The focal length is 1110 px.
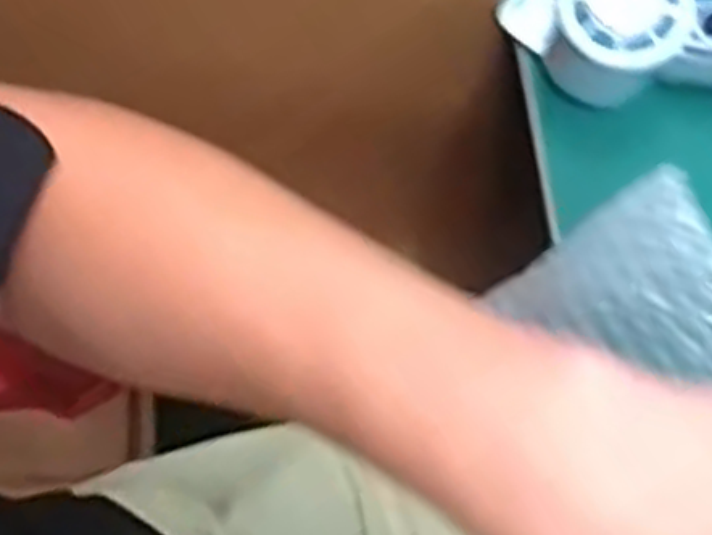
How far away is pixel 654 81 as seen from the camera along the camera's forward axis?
493 mm

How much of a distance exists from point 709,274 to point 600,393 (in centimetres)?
13.2

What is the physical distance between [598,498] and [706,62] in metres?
0.261

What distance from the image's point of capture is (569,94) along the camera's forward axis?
50.9 centimetres

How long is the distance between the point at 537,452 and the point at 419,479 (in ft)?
0.102

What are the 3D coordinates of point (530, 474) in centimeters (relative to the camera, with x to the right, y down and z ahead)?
(4.3, 5.0, 27.6)

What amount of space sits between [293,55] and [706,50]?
0.637 ft

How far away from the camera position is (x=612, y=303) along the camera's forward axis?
1.349ft

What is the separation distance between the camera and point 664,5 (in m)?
0.449

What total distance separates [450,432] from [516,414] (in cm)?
1.7

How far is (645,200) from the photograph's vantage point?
0.411 meters

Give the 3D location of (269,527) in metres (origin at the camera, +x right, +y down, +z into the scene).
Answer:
(-0.037, 0.116, 0.523)

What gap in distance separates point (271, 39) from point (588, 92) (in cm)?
15.2

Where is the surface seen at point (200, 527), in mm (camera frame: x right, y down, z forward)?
(-68, 116, 525)

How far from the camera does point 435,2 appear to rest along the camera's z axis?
511mm

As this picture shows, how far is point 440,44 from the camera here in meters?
0.530

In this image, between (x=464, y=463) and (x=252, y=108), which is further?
(x=252, y=108)

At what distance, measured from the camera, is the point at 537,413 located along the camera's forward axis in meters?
0.278

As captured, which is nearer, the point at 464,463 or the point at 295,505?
the point at 464,463

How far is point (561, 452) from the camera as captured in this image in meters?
0.275
